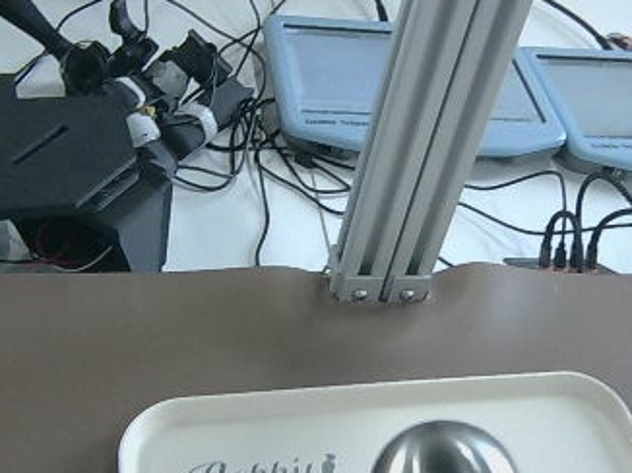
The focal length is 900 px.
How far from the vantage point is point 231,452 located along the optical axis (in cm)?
49.5

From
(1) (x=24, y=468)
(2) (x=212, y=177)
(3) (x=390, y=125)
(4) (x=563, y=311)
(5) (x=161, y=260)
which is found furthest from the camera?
(2) (x=212, y=177)

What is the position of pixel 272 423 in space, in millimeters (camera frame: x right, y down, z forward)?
(-25, 106, 513)

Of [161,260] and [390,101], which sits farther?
[161,260]

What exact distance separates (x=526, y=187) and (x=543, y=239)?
0.14 m

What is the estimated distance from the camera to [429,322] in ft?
1.94

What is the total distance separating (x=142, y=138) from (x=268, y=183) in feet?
0.51

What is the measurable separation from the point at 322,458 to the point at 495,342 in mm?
154

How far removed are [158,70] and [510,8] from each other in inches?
18.74

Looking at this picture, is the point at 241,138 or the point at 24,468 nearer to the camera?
the point at 24,468

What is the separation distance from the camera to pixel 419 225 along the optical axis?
557 millimetres

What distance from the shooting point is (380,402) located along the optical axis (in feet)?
1.75

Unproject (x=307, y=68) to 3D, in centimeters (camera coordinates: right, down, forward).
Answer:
(-0.9, -17.4, 93.9)

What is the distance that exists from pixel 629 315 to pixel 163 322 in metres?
0.33

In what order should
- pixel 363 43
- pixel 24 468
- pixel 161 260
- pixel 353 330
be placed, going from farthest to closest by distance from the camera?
1. pixel 363 43
2. pixel 161 260
3. pixel 353 330
4. pixel 24 468

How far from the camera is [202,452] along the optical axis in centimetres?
49.2

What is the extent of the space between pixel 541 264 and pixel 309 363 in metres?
0.30

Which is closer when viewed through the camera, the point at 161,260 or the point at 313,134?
the point at 161,260

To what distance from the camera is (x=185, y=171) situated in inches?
32.87

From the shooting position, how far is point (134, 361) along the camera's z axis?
20.94 inches

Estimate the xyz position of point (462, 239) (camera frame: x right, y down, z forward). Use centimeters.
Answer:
(13.3, 0.3, 81.2)

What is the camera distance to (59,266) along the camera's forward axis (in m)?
0.62

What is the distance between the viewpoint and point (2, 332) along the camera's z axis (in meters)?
0.53
